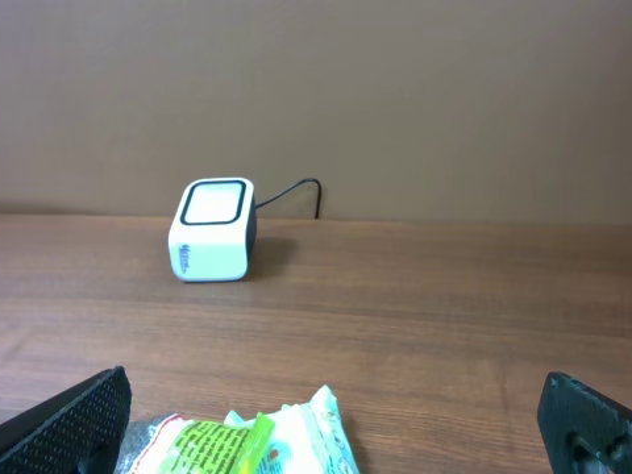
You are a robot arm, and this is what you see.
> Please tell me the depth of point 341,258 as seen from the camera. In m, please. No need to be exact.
Roughly 0.53 m
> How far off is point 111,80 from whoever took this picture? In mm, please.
Roughly 618 mm
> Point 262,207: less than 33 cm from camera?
No
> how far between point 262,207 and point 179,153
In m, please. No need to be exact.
Roughly 0.15 m
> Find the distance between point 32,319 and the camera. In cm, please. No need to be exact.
Roughly 46 cm
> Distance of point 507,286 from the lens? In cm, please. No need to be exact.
Roughly 45 cm
